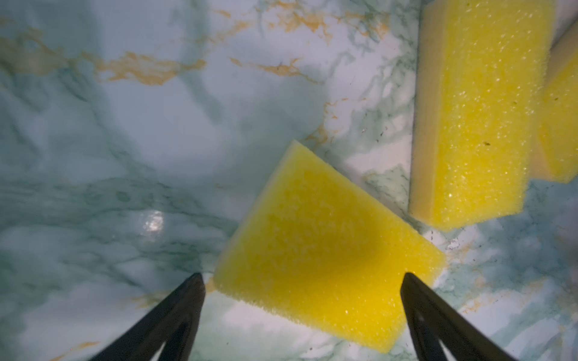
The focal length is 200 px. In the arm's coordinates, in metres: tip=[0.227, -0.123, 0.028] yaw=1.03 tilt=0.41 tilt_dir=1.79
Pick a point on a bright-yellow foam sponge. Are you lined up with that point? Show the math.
Bright-yellow foam sponge: pixel (322, 252)
Spot straight below the gripper: (300, 284)
Error right in the image ≈ 0.011 m
Error up in the image ≈ 0.013 m
Image right, in the arm's axes = (cos(yaw), sin(yaw)) = (cos(1.03), sin(1.03)) = (0.515, 0.857)
Image up, in the arm's axes = (-sin(yaw), cos(yaw)) = (-0.857, 0.515)
Move = error right × image right + error up × image up = 0.011 × (0.515, 0.857) + 0.013 × (-0.857, 0.515) = (-0.005, 0.016) m
Target = tip + move = (0.227, -0.123) + (-0.005, 0.016) = (0.222, -0.107) m
Distance to move = √((-0.005)² + 0.016²) = 0.017 m
Lined up (within 0.02 m)? 0.017 < 0.02, so yes
